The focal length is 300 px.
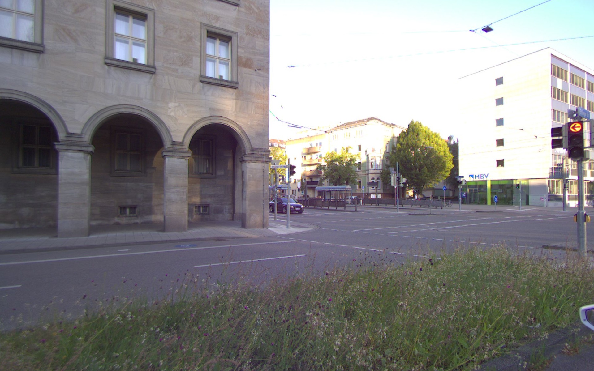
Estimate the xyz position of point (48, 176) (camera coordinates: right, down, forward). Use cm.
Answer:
(-1127, -51, 1370)

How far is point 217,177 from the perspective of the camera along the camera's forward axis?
57.5 feet

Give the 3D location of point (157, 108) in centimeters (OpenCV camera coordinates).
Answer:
(-599, -320, 1283)

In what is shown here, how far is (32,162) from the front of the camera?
13.7m

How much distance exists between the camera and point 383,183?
6510 cm

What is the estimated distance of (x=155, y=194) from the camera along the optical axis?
624 inches

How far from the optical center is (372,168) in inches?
2474

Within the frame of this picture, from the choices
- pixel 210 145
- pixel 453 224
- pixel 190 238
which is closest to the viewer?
pixel 190 238

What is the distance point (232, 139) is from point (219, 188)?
2.88 meters

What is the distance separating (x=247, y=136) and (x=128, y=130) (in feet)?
20.1

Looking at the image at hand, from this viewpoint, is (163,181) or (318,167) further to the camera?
(318,167)

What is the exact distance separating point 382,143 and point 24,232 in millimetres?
61424

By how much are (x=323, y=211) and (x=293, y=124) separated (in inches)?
402

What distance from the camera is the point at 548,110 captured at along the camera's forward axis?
152ft

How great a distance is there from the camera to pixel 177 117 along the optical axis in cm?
1320

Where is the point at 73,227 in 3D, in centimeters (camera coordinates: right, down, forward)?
(-841, 143, 1134)

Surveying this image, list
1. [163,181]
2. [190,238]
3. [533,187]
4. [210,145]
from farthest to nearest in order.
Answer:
[533,187], [210,145], [163,181], [190,238]

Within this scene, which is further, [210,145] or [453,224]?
[210,145]

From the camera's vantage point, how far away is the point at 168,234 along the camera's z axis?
1183 cm

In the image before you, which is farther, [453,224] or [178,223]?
[453,224]

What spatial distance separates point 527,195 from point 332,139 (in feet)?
126

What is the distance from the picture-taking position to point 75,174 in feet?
37.4

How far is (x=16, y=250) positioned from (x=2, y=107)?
7589mm
